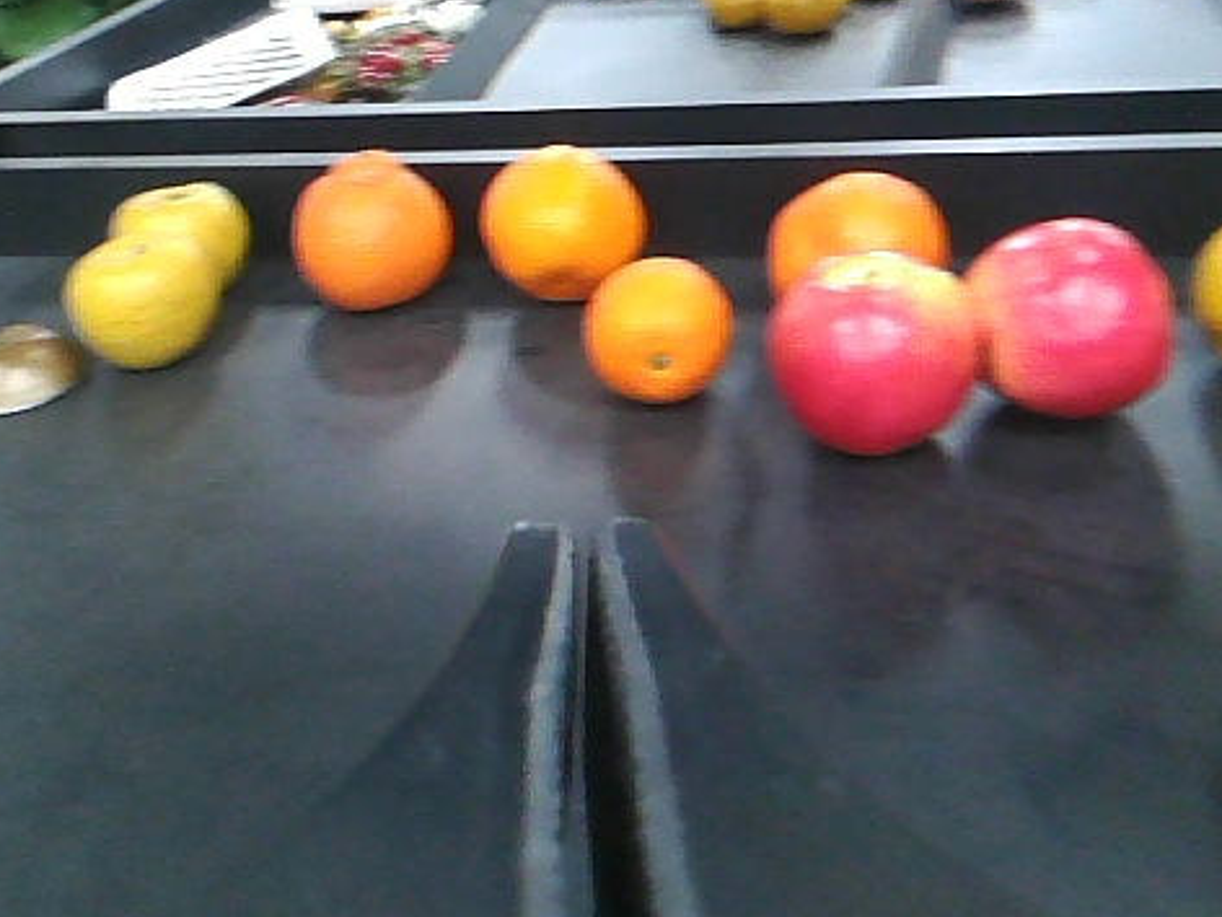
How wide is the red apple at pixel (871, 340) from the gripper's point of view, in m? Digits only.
0.091
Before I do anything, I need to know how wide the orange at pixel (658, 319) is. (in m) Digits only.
0.075
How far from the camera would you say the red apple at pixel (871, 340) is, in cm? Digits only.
56.6
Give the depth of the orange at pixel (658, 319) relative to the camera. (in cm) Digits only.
63.1
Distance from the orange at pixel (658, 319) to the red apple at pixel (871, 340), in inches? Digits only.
4.4
